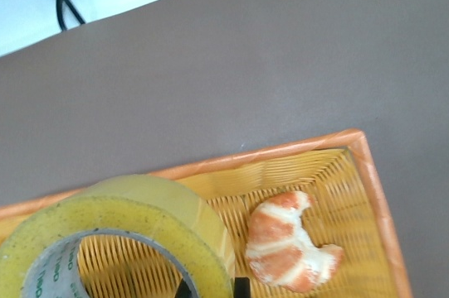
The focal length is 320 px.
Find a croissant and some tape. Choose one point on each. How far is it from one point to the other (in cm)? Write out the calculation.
Croissant: pixel (289, 243), depth ≈ 29.1 cm
Tape: pixel (109, 251), depth ≈ 33.3 cm
Offset in the image plane ≈ 18.0 cm
Depth offset = 33.3 - 29.1 = 4.2 cm
Distance = √(offset in the image plane² + depth offset²) = √(18.0² + 4.2²) = 18.5 cm
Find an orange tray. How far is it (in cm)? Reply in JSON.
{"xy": [368, 168], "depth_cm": 27.4}
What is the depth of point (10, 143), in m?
0.340
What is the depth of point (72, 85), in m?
0.339
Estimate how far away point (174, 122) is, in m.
0.337
